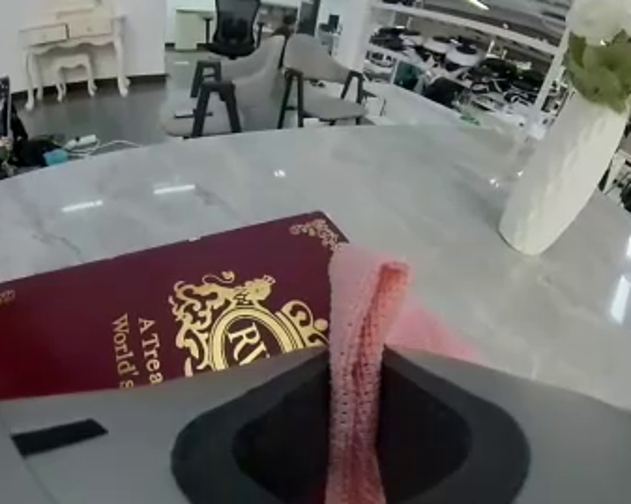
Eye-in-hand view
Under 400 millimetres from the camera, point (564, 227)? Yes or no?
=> Yes
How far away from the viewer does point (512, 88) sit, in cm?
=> 140.8 centimetres
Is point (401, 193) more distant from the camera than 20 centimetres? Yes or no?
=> Yes
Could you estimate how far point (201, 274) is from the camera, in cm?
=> 14.9 centimetres
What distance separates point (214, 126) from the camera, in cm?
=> 106.2 centimetres
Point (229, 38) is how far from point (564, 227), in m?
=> 3.594 metres
